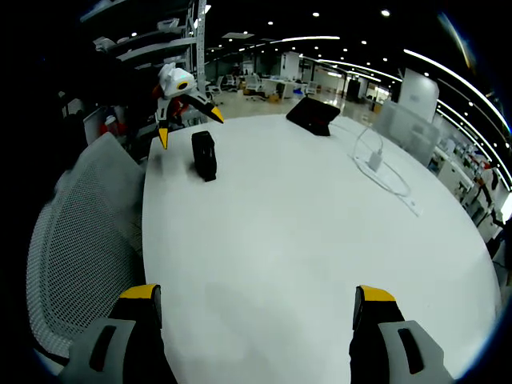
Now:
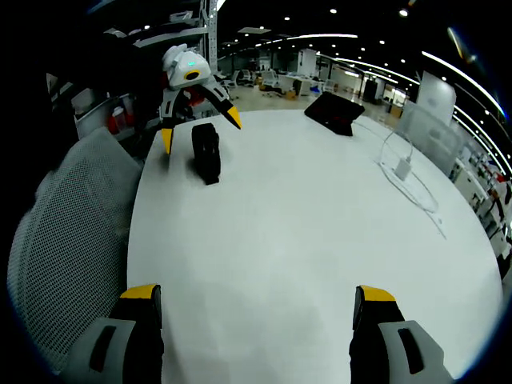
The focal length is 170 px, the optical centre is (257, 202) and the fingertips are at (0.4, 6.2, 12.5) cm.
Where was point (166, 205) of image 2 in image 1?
[169, 205]
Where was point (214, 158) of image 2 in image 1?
[211, 161]
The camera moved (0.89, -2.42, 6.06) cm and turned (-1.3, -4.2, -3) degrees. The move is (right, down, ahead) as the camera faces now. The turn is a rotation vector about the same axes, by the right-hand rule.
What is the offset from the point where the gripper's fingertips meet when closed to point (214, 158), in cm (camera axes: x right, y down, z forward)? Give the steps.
Same point in image 1: (211, 161)
Lens distortion: small
With the camera's turn undone = (211, 161) rotated by (1.3, 4.2, 3) degrees = (226, 156)
Shift in x = 226 - 214 = 12 px
Pixels from centre = 226 - 257 = -31 px
Depth = (focal length * move right - pixels from centre * move ahead) / shift = (170 * 0.89 - (-31) * 6.06) / 12 = (151.3 - (-187.86)) / 12 = 339.16 / 12 = 28.3 cm
Right of the camera ≈ -7.5 cm
Down from the camera ≈ -7.7 cm
From the fingertips = (right, down, depth) - fingertips = (-7.5, -7.7, 28.3) - (0.4, 6.2, 12.5) = (-7.9, -13.9, 15.8) cm
Between the fingers? no
